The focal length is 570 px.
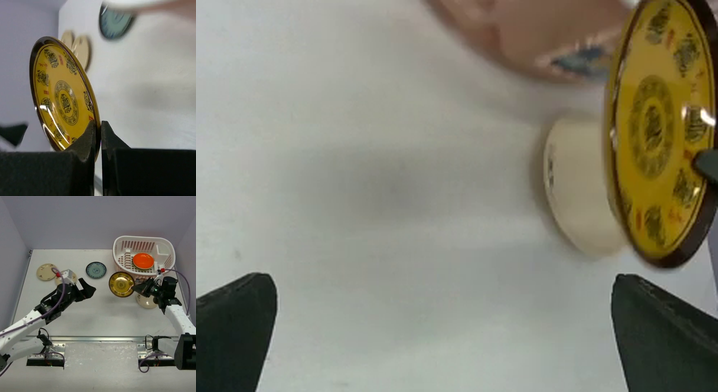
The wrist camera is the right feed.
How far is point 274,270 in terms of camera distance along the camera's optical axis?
35.1cm

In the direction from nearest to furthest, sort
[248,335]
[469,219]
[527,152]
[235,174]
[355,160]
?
[248,335] → [235,174] → [355,160] → [469,219] → [527,152]

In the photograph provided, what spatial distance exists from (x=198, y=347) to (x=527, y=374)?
396 millimetres

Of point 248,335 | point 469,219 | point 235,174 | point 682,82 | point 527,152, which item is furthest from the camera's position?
point 527,152

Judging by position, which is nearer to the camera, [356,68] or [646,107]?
[646,107]

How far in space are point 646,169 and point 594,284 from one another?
0.854ft

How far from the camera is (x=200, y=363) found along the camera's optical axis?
0.108m

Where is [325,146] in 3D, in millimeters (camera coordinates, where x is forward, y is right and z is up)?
(392, -91, 34)

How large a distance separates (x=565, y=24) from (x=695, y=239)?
7.84 inches

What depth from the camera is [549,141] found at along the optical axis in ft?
1.791

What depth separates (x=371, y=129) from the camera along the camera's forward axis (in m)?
0.419

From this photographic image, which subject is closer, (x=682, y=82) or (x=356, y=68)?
(x=682, y=82)

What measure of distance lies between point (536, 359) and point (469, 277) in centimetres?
10.0

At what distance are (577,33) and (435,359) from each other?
0.272 meters

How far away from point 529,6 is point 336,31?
14.5cm

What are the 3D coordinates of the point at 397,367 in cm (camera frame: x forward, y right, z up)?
(39.1, -4.2, -12.0)

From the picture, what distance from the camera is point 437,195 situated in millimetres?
447

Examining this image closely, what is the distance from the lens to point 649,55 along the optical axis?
1.008 ft

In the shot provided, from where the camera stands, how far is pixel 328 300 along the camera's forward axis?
36.9cm

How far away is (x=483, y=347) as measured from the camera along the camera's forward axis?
17.49 inches

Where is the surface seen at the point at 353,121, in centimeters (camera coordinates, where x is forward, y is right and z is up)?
(41.1, -7.4, 5.3)

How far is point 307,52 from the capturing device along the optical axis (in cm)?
39.9
